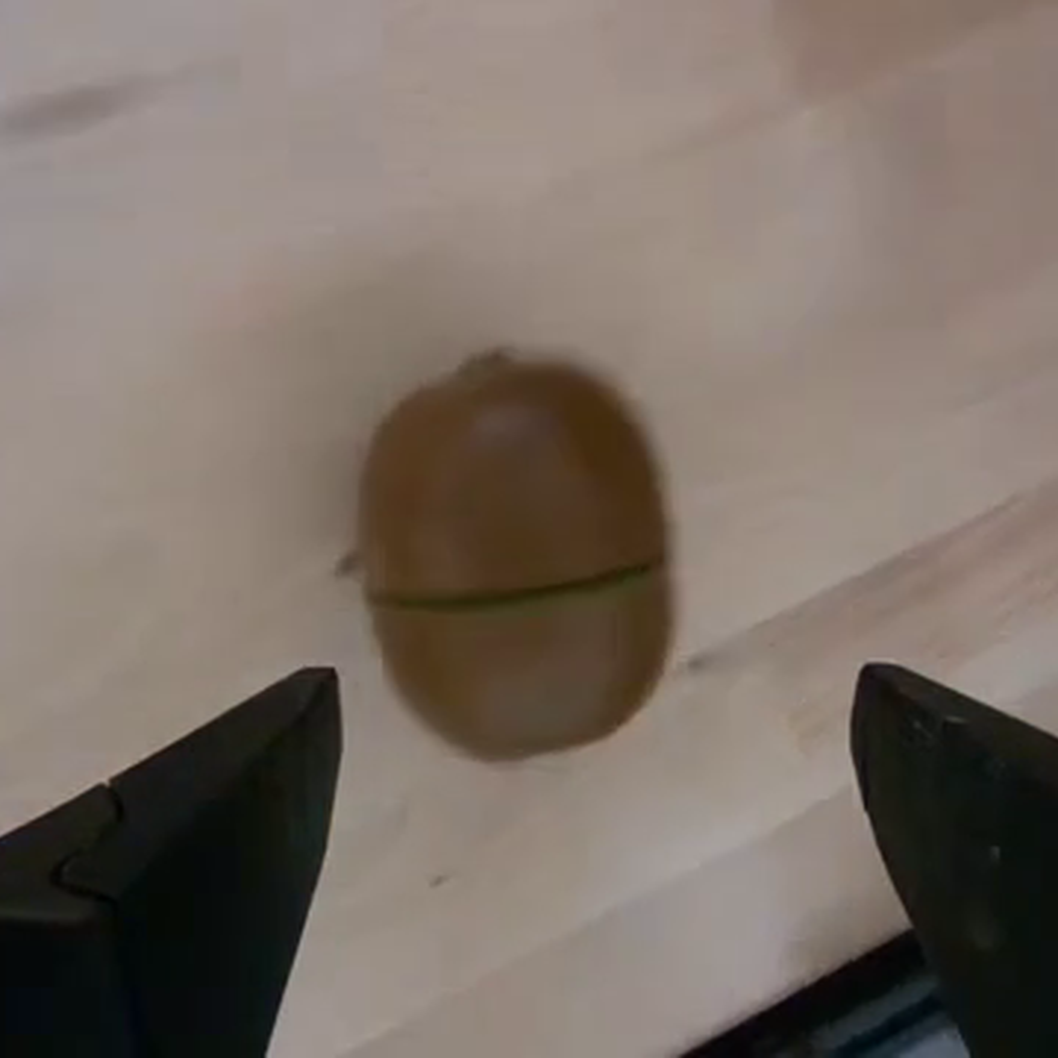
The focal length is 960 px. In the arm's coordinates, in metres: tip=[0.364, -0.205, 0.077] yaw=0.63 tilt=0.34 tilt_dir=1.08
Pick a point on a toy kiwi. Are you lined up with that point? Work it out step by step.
Toy kiwi: at (512, 592)
Spot straight below the gripper: (495, 632)
Offset right in the picture: about 0.003 m
Offset up in the picture: about 0.005 m
Picture right, in the arm's axes = (cos(yaw), sin(yaw)) = (cos(0.63), sin(0.63)) = (0.808, 0.589)
Picture up, in the arm's axes = (-sin(yaw), cos(yaw)) = (-0.589, 0.808)
Move = offset right * picture right + offset up * picture up = 0.003 * (0.808, 0.589) + 0.005 * (-0.589, 0.808) = (-0.001, 0.006) m
New position = tip + move = (0.364, -0.205) + (-0.001, 0.006) = (0.363, -0.199) m
Length of the move = sqrt((-0.001)^2 + 0.006^2) = 0.006 m
Lined up (within 0.02 m)? 0.006 < 0.02, so yes
